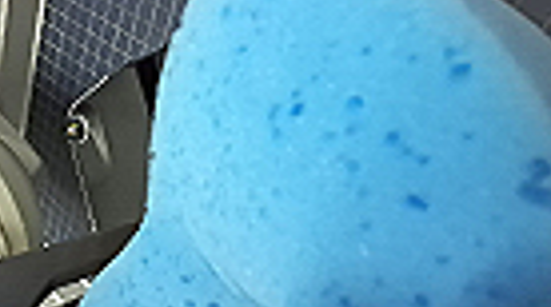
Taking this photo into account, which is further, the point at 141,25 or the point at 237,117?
the point at 141,25

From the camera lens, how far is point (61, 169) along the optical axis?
3.777 feet

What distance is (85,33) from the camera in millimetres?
975

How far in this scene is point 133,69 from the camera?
57.4cm

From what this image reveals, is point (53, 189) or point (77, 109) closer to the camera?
point (77, 109)

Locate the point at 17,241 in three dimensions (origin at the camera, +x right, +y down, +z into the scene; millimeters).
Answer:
(-458, 156, 588)

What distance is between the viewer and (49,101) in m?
1.10

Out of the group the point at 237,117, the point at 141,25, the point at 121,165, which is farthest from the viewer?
the point at 141,25

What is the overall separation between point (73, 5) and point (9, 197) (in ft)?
2.11

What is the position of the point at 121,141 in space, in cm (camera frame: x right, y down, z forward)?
(-27.5, -2.1, 60.7)

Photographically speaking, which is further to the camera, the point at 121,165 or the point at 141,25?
the point at 141,25

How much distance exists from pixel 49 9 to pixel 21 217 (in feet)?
2.39

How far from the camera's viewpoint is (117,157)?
24.25 inches

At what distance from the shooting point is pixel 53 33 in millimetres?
1029

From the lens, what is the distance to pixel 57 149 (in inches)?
44.87

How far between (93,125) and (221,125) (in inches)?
25.14

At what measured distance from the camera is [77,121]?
0.63m

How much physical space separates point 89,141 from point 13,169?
0.16m

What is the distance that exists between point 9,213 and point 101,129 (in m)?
0.21

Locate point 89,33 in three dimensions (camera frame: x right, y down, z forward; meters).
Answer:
(-0.532, -0.344, 0.969)

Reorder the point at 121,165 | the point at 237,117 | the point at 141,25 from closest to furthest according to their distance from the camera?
the point at 237,117 < the point at 121,165 < the point at 141,25

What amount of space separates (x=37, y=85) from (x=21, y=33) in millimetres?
182

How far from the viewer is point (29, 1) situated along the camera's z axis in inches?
38.46
